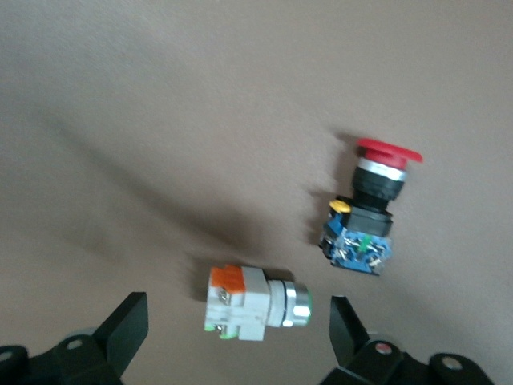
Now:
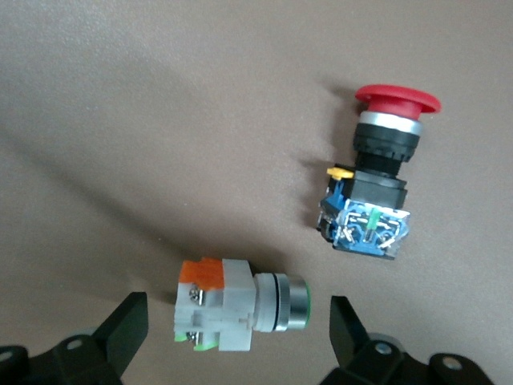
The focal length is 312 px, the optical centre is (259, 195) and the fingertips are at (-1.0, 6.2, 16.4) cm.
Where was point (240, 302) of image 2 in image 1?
[257, 303]
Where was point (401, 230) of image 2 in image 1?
[386, 253]
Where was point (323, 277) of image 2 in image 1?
[322, 285]
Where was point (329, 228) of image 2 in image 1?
[328, 248]
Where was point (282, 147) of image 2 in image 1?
[294, 180]
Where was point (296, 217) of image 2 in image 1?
[303, 236]
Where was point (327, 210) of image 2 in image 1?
[328, 233]
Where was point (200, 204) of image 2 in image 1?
[226, 223]
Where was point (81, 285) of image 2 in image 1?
[130, 281]
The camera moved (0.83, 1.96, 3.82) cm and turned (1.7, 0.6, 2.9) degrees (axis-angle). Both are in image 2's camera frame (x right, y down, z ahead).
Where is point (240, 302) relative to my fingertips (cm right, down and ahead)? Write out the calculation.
Match in image 1: (257, 303)
Lens distortion: small
Corrected for the turn = (257, 303) rotated by (-1.7, -0.6, -2.9) degrees = (259, 314)
Disparity in x = 259 - 240 = 19 px
Pixels from centre = 259 - 259 = 0 px
Depth = (focal length × move right - pixels from centre × move ahead) / disparity = (312 × 0.83 - 0 × 3.82) / 19 = (258.96 - 0) / 19 = 258.96 / 19 = 13.6 cm
Right of the camera = (x - centre x) × depth / focal length = (240 - 259) × 13.6 / 312 = -0.8 cm
Down from the camera = (y - centre y) × depth / focal length = (302 - 195) × 13.6 / 312 = 4.7 cm
Offset = (right, down, depth) - fingertips = (-0.8, 4.7, 13.6) - (-1.0, 6.2, 16.4) = (0.2, -1.5, -2.8) cm
Would the fingertips close on that exact spot? maybe
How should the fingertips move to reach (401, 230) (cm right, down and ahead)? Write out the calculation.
Match in image 1: (386, 253)
Lens distortion: small
Corrected for the turn = (386, 253) rotated by (-1.7, -0.6, -2.9) degrees = (386, 256)
Disparity in y = 256 - 230 = 26 px
Pixels from centre = 256 - 195 = 61 px
Depth = (focal length × move down - pixels from centre × move ahead) / disparity = (312 × 1.96 - 61 × 3.82) / 26 = (611.52 - 233.02) / 26 = 378.5 / 26 = 14.6 cm
Right of the camera = (x - centre x) × depth / focal length = (401 - 259) × 14.6 / 312 = 6.6 cm
Down from the camera = (y - centre y) × depth / focal length = (230 - 195) × 14.6 / 312 = 1.6 cm
Offset = (right, down, depth) - fingertips = (6.6, 1.6, 14.6) - (-1.0, 6.2, 16.4) = (7.6, -4.6, -1.8) cm
Would the fingertips close on that exact spot? no
